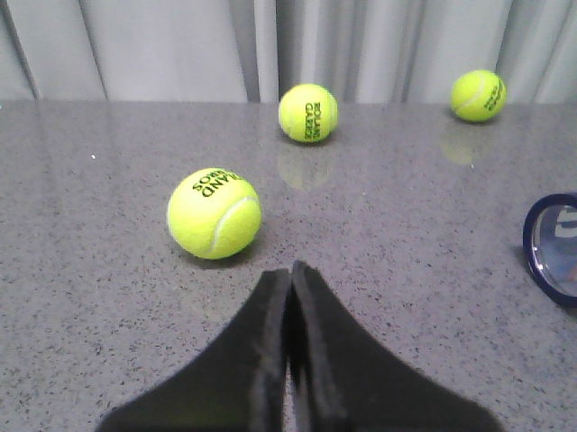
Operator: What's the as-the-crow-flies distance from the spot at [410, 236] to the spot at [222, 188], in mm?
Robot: 163 millimeters
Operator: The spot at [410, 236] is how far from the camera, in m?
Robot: Estimated at 0.368 meters.
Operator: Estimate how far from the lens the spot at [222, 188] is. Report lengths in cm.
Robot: I'd estimate 30.9 centimeters.
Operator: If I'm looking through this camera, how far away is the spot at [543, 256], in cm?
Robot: Somewhere near 32.6 centimeters.
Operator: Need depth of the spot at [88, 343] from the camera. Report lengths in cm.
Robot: Its depth is about 27.4 centimeters.
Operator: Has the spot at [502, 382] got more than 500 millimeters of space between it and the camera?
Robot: No
